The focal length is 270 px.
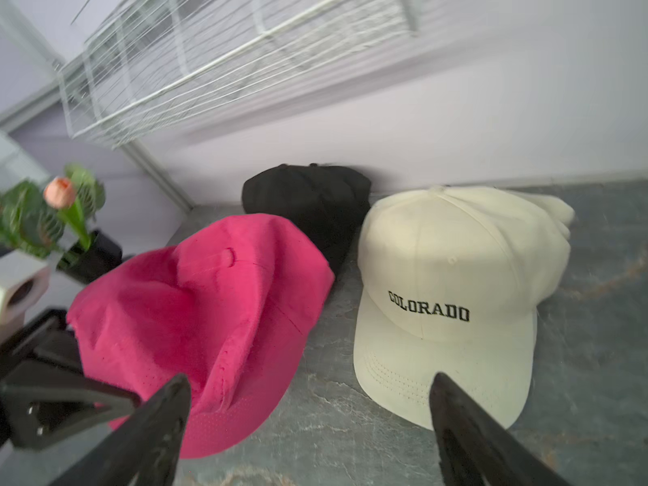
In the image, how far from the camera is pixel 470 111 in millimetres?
362

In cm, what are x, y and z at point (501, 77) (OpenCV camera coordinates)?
(20.5, -17.9, 32.6)

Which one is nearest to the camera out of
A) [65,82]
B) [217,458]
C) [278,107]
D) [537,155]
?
[217,458]

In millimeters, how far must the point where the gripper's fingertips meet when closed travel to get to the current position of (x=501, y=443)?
55

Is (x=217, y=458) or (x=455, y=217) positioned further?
(x=217, y=458)

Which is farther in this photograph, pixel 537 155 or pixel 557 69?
pixel 537 155

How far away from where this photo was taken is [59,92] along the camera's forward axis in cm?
55.8

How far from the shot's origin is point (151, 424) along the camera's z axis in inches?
2.99

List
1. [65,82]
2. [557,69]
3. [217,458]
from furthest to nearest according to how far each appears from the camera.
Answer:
[65,82]
[217,458]
[557,69]

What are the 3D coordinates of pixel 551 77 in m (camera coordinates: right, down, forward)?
(0.247, -0.169, 0.309)

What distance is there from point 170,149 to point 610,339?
824mm

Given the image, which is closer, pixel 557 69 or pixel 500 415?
pixel 500 415

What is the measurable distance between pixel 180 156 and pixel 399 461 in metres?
0.719

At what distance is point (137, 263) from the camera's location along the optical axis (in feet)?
0.665

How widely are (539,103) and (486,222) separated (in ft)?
0.639

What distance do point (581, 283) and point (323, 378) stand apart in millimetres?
296

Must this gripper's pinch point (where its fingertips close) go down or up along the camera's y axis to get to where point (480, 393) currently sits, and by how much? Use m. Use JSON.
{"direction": "down", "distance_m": 0.078}

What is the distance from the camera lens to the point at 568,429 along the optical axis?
244 mm

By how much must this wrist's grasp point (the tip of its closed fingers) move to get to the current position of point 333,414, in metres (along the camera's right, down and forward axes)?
(0.016, 0.134, 0.221)

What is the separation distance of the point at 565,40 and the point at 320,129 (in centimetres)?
30.8

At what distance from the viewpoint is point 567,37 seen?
0.284 meters

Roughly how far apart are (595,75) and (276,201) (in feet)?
1.248

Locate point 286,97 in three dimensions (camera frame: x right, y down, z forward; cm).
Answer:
(-6.4, -22.8, 44.7)

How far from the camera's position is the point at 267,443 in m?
0.324

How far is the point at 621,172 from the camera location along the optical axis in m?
0.349

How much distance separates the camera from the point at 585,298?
29.3 centimetres

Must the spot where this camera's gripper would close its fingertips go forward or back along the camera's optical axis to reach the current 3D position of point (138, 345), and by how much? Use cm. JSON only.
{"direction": "forward", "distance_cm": 6.5}
